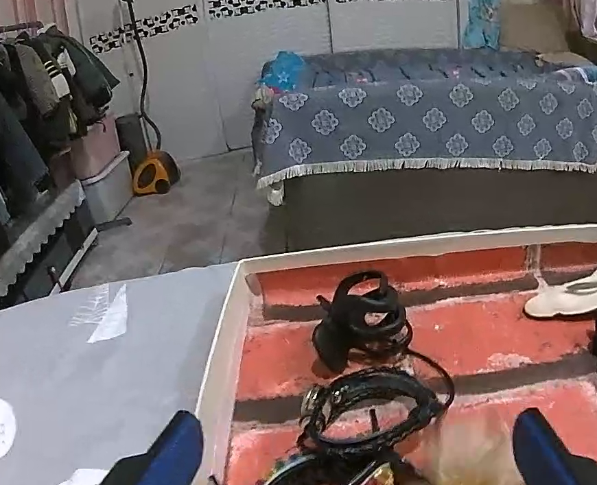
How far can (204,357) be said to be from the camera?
252 mm

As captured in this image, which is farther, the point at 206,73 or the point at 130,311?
the point at 206,73

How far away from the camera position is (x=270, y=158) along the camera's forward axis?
133.6cm

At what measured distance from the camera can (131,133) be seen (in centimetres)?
287.4

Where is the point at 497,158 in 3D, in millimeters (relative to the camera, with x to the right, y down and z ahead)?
(694, -321, 1380)

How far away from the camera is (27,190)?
1.523 metres

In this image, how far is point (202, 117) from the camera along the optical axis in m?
3.251

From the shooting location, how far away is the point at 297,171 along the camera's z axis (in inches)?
53.12

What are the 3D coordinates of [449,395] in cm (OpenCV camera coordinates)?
(7.7, 7.7, 19.6)

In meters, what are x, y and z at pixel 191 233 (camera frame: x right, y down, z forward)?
(-0.573, -0.057, 2.237)

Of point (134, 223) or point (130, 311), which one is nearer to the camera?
point (130, 311)

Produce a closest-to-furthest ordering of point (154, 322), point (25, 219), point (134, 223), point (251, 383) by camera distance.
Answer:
point (251, 383)
point (154, 322)
point (25, 219)
point (134, 223)

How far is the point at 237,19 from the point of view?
2923mm

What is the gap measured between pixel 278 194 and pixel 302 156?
0.148 metres

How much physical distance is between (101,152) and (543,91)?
247.5 cm

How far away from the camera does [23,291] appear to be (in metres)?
1.564

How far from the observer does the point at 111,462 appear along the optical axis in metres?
0.189

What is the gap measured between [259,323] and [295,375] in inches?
2.24

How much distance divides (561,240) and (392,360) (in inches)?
6.32

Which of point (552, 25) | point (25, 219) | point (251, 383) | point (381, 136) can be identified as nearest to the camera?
point (251, 383)

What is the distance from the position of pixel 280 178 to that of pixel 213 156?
7.351 ft

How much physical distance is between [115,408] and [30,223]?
1898mm

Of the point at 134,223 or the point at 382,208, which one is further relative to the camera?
the point at 134,223
